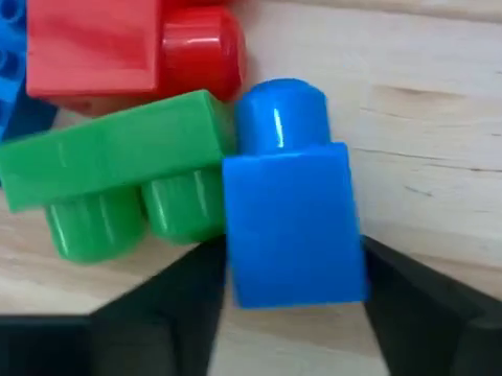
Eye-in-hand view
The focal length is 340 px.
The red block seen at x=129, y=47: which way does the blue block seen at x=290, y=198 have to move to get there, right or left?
Left.
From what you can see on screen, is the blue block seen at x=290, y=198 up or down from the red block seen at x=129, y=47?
Down.
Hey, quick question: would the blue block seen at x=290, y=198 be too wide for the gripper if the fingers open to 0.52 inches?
Yep.
